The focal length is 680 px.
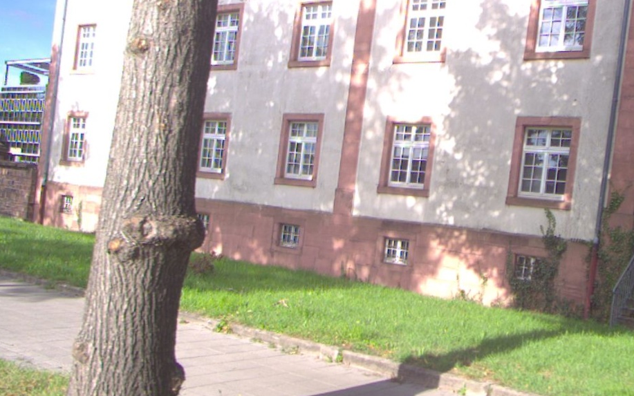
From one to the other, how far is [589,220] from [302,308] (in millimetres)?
7864

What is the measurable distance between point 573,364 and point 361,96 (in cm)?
1256

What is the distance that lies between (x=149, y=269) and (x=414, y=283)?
45.2 ft

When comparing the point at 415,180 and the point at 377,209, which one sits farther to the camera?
the point at 415,180

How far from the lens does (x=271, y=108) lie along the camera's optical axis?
2100 centimetres

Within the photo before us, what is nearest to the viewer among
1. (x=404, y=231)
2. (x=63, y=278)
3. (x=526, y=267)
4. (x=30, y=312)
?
(x=30, y=312)

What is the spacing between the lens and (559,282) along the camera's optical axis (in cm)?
1453

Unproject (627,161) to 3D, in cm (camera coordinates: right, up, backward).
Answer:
(664, 79, -1391)

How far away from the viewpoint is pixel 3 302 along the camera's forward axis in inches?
372

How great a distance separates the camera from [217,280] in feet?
41.3

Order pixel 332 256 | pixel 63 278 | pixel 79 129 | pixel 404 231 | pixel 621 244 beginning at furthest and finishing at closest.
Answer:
1. pixel 79 129
2. pixel 332 256
3. pixel 404 231
4. pixel 621 244
5. pixel 63 278

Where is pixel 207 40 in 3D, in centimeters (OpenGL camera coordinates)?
(-57, 81, -390)

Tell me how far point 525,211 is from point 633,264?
2.84 metres

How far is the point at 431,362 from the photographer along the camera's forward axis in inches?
267

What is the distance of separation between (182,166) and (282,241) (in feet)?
54.1

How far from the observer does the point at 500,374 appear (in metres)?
6.49

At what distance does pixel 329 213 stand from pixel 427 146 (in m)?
3.39

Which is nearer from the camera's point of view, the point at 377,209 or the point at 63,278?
the point at 63,278

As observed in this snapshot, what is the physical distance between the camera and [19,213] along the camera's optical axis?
95.4 feet

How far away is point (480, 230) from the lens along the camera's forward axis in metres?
16.0

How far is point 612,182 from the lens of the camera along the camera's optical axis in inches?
553

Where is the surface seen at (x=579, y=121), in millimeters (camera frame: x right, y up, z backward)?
(5850, 1675, -14724)

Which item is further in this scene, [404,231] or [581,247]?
[404,231]
